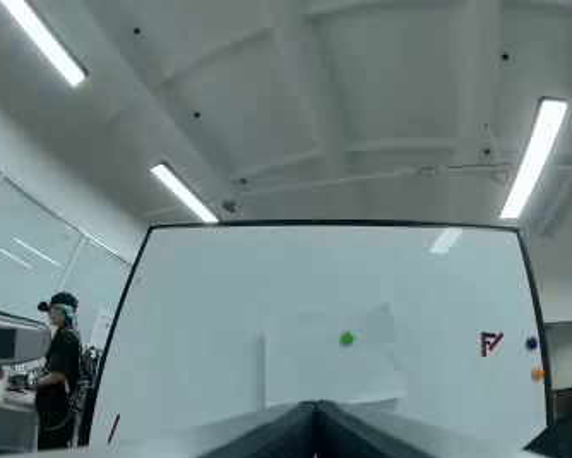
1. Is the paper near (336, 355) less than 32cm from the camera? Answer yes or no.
No.
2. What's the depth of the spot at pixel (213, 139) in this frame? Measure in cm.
339.6
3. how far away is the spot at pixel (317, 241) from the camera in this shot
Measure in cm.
72.8
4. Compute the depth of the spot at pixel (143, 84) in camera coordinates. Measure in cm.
257.7
